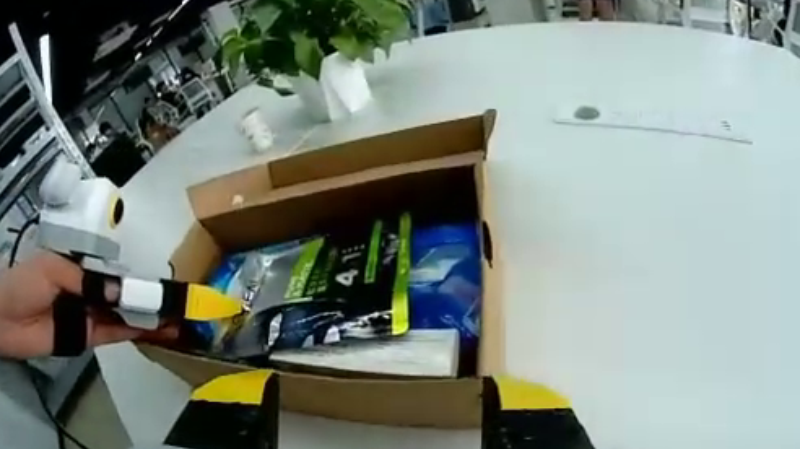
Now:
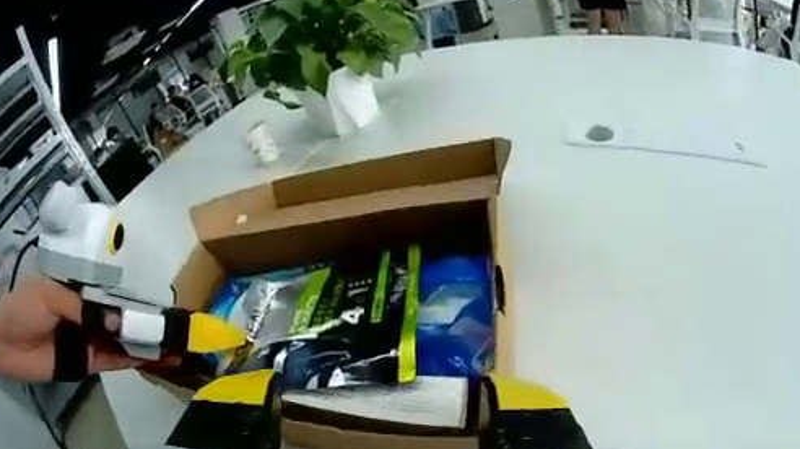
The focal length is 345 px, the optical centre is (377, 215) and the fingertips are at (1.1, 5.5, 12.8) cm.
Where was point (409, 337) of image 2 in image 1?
[401, 295]
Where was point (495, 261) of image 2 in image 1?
[478, 219]
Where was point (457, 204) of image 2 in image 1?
[445, 170]
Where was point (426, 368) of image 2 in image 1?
[419, 323]
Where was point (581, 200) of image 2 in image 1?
[568, 175]
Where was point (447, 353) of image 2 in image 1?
[439, 312]
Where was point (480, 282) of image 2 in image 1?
[468, 242]
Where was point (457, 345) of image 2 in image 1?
[448, 303]
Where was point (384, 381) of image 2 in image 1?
[378, 335]
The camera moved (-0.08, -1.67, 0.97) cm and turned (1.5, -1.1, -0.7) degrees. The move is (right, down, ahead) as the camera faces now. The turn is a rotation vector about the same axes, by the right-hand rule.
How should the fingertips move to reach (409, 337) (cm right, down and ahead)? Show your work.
In image 1: (401, 295)
Lens distortion: too large to triangulate
Depth ≈ 18.6 cm
Right of the camera ≈ 1.8 cm
Down from the camera ≈ 6.9 cm
Offset = (right, down, depth) − fingertips = (1.8, 6.9, 18.6) − (1.1, 5.5, 12.8) = (0.7, 1.4, 5.8) cm
Between the fingers? no
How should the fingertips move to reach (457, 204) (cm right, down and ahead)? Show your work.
In image 1: (445, 170)
Lens distortion: small
Corrected for the turn = (445, 170) rotated by (-1.5, 1.1, 0.7) degrees = (452, 180)
Parallax in y = 180 − 204 = -24 px
Pixels from centre = 180 − 215 = -35 px
Depth = (focal length × move down − pixels from centre × move ahead) / parallax = (345 × (-1.67) − (-35) × 0.97) / (-24) = (-576.15 − (-33.95)) / (-24) = -542.2 / (-24) = 22.6 cm
Right of the camera ≈ 5.4 cm
Down from the camera ≈ -0.8 cm
Offset = (right, down, depth) − fingertips = (5.4, -0.8, 22.6) − (1.1, 5.5, 12.8) = (4.3, -6.3, 9.8) cm
Between the fingers? no
